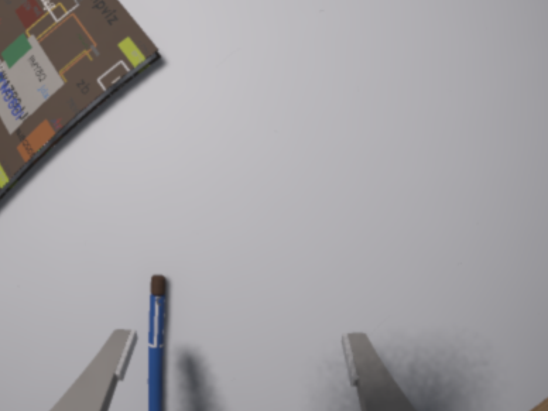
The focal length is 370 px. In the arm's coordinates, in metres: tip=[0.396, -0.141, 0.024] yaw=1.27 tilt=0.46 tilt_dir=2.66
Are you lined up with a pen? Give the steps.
Pen: pixel (156, 352)
Where the gripper would land: (235, 304)
Error right in the picture: about -0.038 m
Error up in the picture: about -0.022 m
Picture right, in the arm's axes = (cos(yaw), sin(yaw)) = (cos(1.27), sin(1.27)) = (0.296, 0.955)
Picture up, in the arm's axes = (-sin(yaw), cos(yaw)) = (-0.955, 0.296)
Move = error right * picture right + error up * picture up = -0.038 * (0.296, 0.955) + (-0.022) * (-0.955, 0.296) = (0.010, -0.043) m
Goal = tip + move = (0.396, -0.141) + (0.010, -0.043) = (0.406, -0.184) m
Distance to move = sqrt(0.010^2 + (-0.043)^2) = 0.044 m
Lined up (within 0.02 m)? 0.044 >= 0.02, so no
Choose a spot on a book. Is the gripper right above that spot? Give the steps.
Book: pixel (7, 85)
Where the gripper would land: (235, 304)
Error right in the picture: about -0.118 m
Error up in the picture: about 0.107 m
Picture right, in the arm's axes = (cos(yaw), sin(yaw)) = (cos(1.27), sin(1.27)) = (0.296, 0.955)
Picture up, in the arm's axes = (-sin(yaw), cos(yaw)) = (-0.955, 0.296)
Move = error right * picture right + error up * picture up = -0.118 * (0.296, 0.955) + 0.107 * (-0.955, 0.296) = (-0.137, -0.081) m
Goal = tip + move = (0.396, -0.141) + (-0.137, -0.081) = (0.259, -0.222) m
Distance to move = sqrt((-0.137)^2 + (-0.081)^2) = 0.159 m
Lined up (within 0.02 m)? 0.159 >= 0.02, so no
